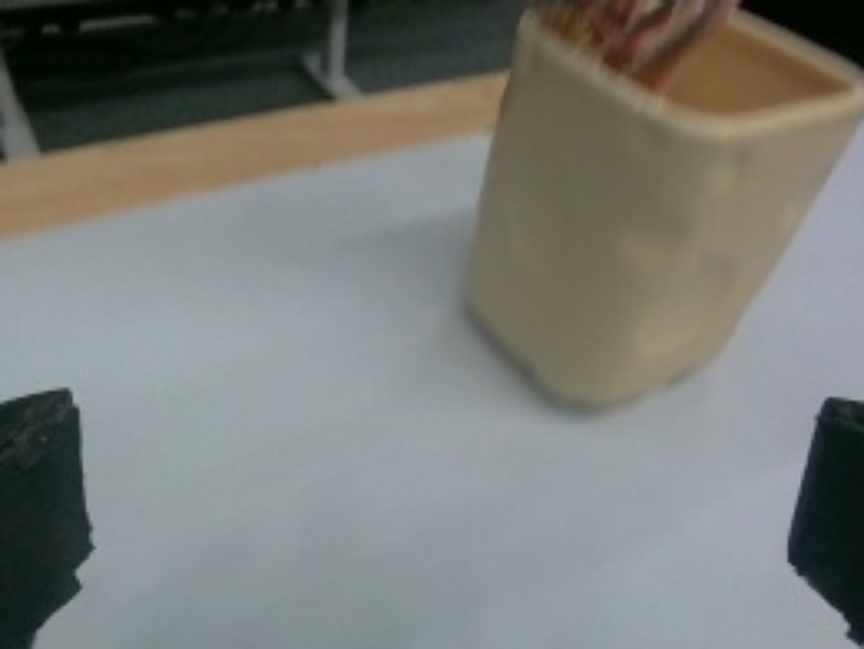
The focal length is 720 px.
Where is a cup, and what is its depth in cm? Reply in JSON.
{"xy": [663, 210], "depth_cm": 19.1}
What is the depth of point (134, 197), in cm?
36.0
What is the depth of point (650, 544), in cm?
22.2
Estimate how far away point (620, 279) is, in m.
0.208
